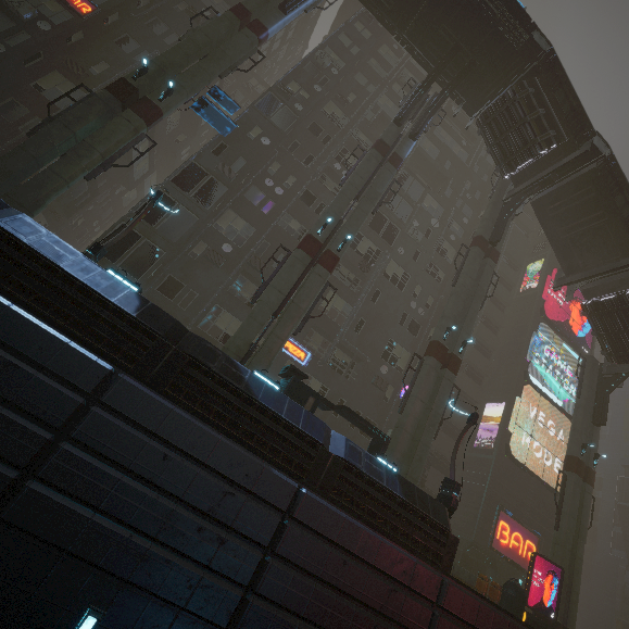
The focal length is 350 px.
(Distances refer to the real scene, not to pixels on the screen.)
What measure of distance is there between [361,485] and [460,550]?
2041 cm

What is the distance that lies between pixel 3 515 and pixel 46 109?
74.7 feet

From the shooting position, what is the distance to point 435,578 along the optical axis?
11.1m

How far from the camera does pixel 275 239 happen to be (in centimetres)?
2463

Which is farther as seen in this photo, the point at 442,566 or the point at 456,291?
the point at 456,291

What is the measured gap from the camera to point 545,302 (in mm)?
34200

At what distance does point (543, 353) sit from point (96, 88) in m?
40.5

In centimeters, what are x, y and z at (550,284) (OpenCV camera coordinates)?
(2422, -314, 3511)

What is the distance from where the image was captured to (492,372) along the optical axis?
32.9 meters

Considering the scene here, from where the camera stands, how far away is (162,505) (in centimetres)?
864

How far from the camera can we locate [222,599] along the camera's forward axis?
8.67 m

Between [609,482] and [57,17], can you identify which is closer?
[57,17]

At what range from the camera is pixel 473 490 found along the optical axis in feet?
87.5

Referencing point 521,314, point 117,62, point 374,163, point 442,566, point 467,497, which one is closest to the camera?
point 442,566

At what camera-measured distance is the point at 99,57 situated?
22769 mm

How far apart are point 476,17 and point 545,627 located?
32.9 metres

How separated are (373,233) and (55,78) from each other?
2292 centimetres

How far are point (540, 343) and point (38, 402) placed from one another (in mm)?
36675

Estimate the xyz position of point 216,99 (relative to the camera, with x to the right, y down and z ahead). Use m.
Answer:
(-5.25, -11.60, 18.88)

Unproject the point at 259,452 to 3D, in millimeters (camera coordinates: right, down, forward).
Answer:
(-1762, 4408, 11158)

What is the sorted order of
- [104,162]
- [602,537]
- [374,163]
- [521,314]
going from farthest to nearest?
[602,537]
[521,314]
[374,163]
[104,162]

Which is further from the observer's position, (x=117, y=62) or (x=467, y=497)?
(x=467, y=497)

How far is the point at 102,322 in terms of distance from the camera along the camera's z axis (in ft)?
32.0
